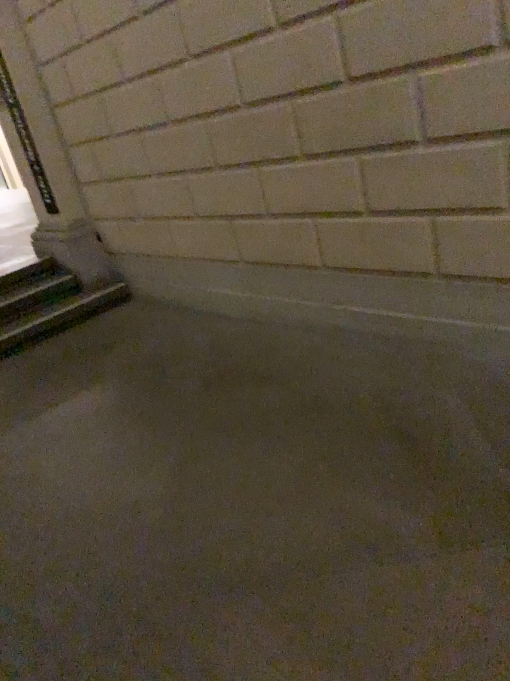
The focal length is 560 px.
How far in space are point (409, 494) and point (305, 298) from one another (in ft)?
4.93

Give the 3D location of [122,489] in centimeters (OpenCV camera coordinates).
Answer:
(-51, 60, 218)

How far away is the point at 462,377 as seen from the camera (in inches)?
92.1

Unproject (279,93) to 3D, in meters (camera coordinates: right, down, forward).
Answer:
(0.12, -1.11, 2.61)

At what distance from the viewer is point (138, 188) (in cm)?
382

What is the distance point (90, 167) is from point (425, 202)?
8.84 feet

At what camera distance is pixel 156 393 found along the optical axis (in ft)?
9.37

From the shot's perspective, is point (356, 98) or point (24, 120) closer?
point (356, 98)

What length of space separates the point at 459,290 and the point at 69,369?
2274 mm

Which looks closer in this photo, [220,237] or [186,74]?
[186,74]

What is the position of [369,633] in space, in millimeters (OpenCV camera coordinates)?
(284, 737, 1386)

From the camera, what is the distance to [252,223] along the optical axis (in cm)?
315

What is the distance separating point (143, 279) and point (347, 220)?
6.80 feet

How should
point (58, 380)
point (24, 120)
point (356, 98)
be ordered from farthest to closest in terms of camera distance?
point (24, 120) > point (58, 380) > point (356, 98)

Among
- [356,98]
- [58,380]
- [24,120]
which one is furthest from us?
[24,120]

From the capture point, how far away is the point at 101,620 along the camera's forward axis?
1.62 m

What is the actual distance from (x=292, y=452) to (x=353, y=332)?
989 mm

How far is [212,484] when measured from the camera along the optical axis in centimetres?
207

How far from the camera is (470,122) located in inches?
80.6

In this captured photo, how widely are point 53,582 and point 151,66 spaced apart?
2.66 m

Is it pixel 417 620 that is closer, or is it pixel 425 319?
pixel 417 620

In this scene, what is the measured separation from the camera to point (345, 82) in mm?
2334

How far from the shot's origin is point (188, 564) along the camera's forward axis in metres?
1.73
